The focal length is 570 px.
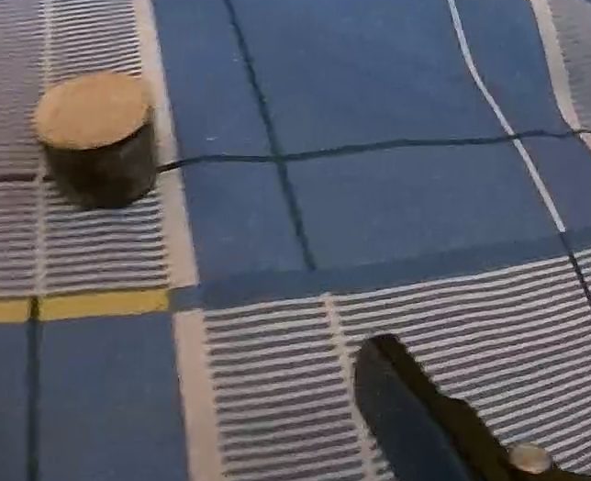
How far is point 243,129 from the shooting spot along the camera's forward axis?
0.183 metres

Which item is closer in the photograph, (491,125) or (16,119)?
(16,119)

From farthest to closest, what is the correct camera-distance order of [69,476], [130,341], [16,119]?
1. [16,119]
2. [130,341]
3. [69,476]

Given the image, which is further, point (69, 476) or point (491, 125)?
point (491, 125)

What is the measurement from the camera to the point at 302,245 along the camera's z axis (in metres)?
0.163

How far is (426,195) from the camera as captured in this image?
181 mm

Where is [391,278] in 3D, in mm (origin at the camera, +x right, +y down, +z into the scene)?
(28, 11, 162)

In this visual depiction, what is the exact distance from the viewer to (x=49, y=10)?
20.3cm

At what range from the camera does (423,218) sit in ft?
0.578

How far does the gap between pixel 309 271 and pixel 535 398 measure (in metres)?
0.078

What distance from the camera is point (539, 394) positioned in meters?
0.150

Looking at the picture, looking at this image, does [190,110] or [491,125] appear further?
[491,125]

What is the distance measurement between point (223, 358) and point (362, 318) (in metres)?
0.039

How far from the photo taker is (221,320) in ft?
0.479

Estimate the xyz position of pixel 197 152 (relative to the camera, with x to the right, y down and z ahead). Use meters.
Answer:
(-0.031, -0.028, 0.175)

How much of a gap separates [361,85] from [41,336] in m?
0.141

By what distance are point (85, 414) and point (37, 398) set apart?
0.013 metres

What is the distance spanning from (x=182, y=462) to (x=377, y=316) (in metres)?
0.065

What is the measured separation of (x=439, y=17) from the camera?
220 millimetres

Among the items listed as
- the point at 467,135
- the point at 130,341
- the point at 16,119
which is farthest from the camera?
the point at 467,135

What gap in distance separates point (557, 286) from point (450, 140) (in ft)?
0.210

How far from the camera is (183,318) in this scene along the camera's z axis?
145mm

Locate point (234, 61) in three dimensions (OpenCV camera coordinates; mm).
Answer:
(-21, -66, 200)
